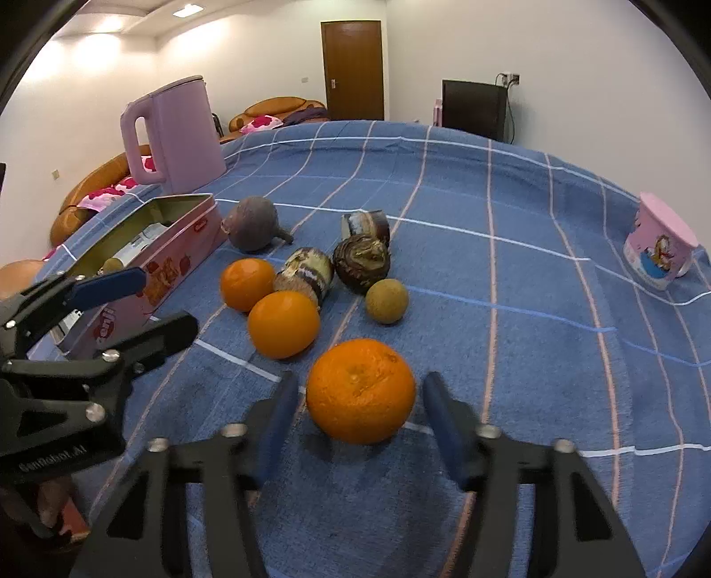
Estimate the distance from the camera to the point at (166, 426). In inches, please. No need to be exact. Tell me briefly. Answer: 5 in from the camera.
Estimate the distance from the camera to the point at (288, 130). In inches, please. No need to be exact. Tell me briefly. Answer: 16 in from the camera.
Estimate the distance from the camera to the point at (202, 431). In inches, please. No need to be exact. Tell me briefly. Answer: 5 in from the camera.
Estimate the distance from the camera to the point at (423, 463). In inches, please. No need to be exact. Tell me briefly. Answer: 4 in from the camera.
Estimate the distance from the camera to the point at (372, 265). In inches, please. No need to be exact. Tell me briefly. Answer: 7 in from the camera.
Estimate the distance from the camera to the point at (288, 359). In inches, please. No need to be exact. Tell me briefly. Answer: 6 in from the camera.
